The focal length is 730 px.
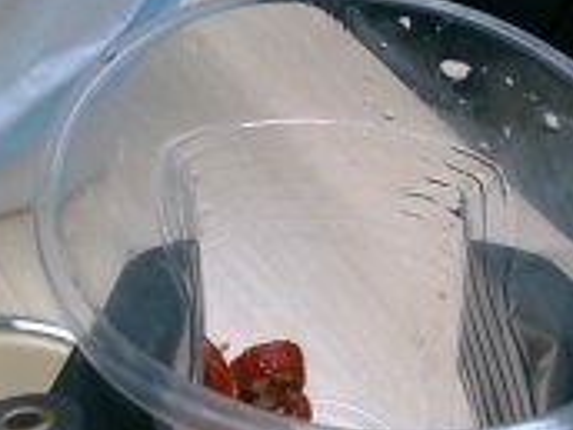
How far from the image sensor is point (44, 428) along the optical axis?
67 millimetres

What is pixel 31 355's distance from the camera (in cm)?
18.8

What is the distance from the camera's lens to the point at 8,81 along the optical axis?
0.296 metres

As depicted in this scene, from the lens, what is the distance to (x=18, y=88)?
0.297 m

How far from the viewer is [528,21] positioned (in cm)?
173.2

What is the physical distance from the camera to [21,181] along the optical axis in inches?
14.38

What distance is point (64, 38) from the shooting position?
11.59 inches
